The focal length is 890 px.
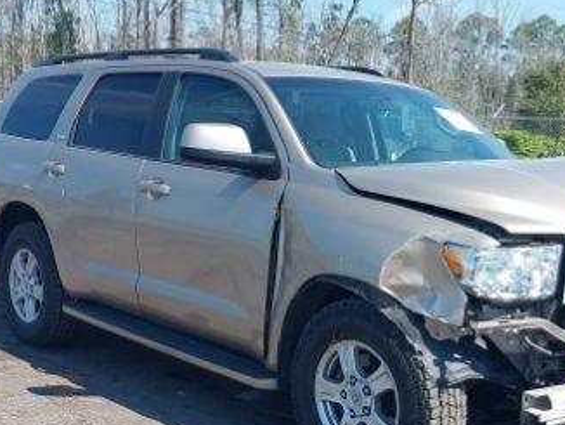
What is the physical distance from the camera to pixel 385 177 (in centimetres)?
410

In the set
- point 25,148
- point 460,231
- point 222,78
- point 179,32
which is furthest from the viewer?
point 179,32

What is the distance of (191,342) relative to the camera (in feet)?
16.3

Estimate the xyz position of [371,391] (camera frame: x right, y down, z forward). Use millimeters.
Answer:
(399, 800, 3956)

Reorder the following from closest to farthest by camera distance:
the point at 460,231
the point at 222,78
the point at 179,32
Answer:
1. the point at 460,231
2. the point at 222,78
3. the point at 179,32

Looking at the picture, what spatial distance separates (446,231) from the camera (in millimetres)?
3709

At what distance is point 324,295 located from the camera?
4.19 m

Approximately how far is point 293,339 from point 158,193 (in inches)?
51.6

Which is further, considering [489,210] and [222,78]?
[222,78]

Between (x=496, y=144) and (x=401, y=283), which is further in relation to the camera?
(x=496, y=144)

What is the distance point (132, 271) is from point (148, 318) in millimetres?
298

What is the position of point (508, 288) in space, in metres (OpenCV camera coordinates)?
(0.94, 0.32, 3.66)

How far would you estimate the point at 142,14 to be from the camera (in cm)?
4739

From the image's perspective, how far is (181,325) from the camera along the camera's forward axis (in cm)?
507

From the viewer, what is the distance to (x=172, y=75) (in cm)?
546

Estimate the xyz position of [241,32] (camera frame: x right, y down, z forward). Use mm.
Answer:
(-2174, -9754, 49569)

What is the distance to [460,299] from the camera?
360 centimetres

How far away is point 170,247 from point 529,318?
2153mm

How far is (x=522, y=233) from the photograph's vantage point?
3676 millimetres

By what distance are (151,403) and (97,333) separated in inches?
65.5

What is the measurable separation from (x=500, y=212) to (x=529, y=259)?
9.2 inches

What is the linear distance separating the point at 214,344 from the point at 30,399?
49.6 inches

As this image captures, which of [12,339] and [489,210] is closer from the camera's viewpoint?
[489,210]
